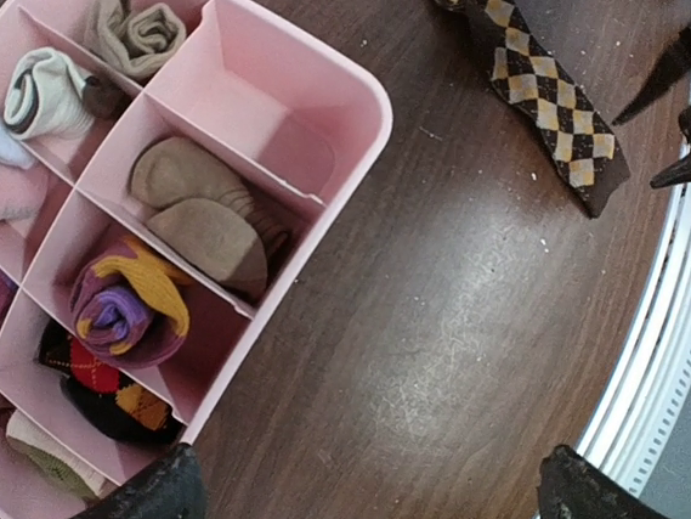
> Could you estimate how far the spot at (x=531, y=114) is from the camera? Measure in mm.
275
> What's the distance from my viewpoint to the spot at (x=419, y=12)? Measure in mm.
277
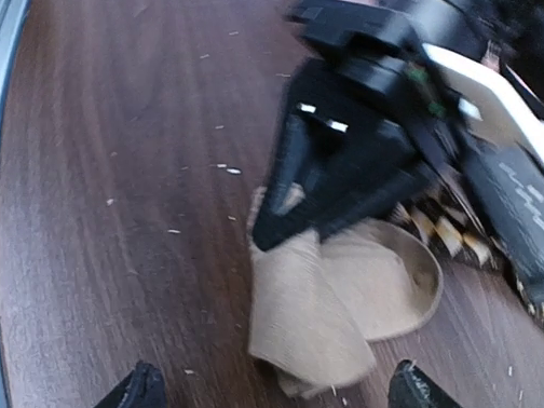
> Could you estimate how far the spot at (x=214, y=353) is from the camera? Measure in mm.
145
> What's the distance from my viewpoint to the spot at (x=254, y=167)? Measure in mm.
207
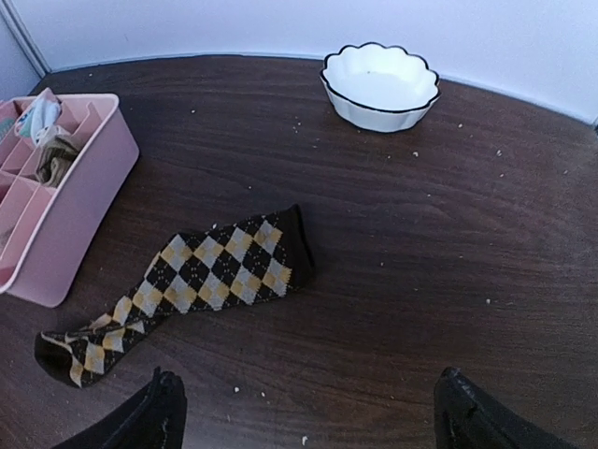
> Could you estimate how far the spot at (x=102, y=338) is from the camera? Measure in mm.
238
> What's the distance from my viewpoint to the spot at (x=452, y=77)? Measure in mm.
410
